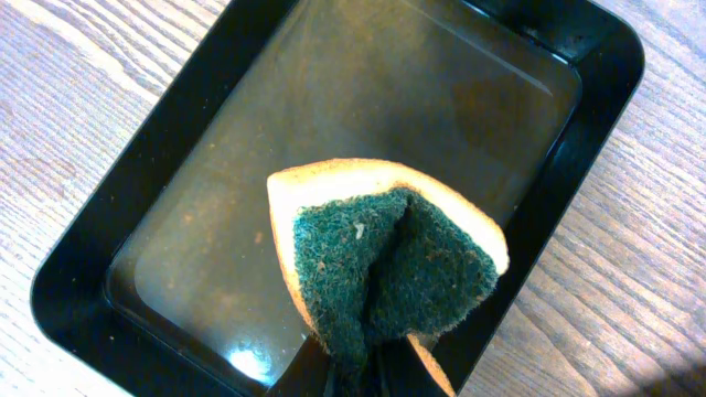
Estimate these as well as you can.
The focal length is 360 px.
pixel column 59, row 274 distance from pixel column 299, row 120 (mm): 138
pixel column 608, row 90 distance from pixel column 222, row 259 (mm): 224
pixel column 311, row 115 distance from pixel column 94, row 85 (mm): 131
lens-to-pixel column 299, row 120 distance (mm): 204
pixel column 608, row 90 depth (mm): 185
